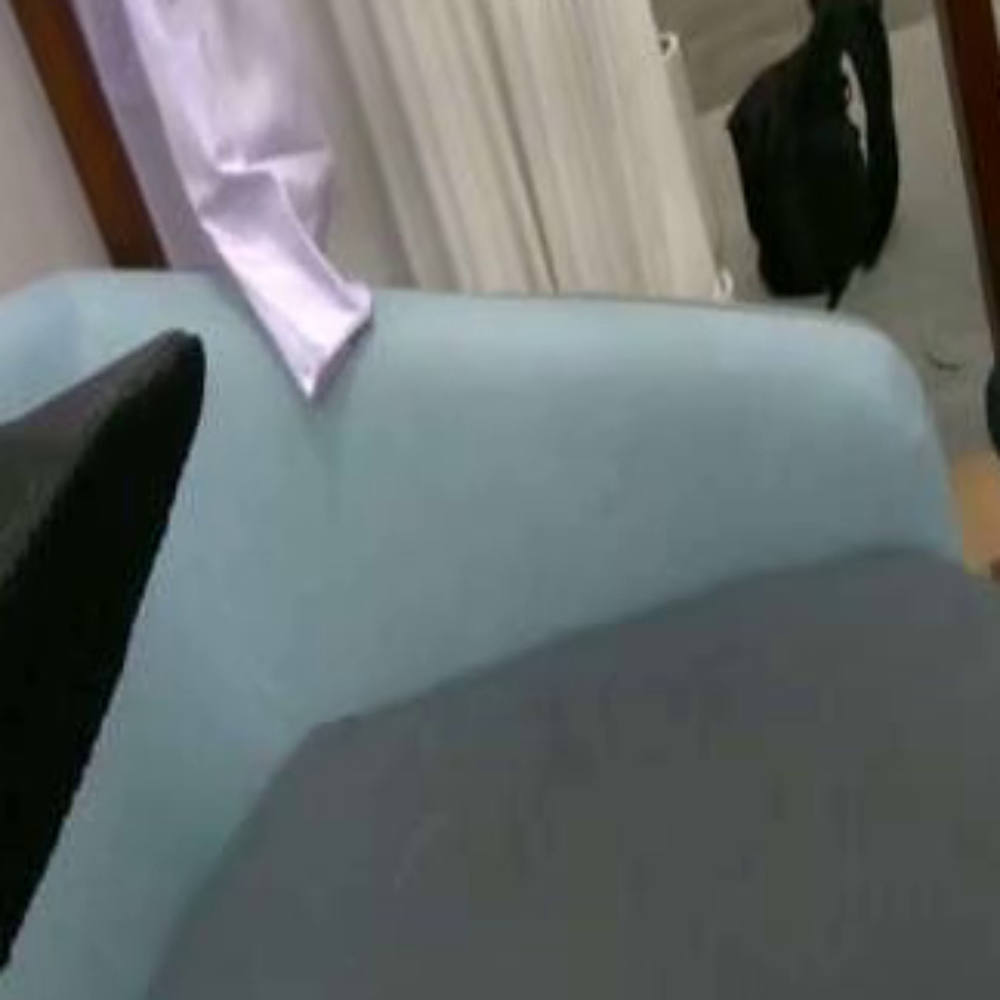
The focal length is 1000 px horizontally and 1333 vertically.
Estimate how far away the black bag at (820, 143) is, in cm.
185.4
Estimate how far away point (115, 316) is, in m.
0.815
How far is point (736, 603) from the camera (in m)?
0.700
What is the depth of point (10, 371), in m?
0.744
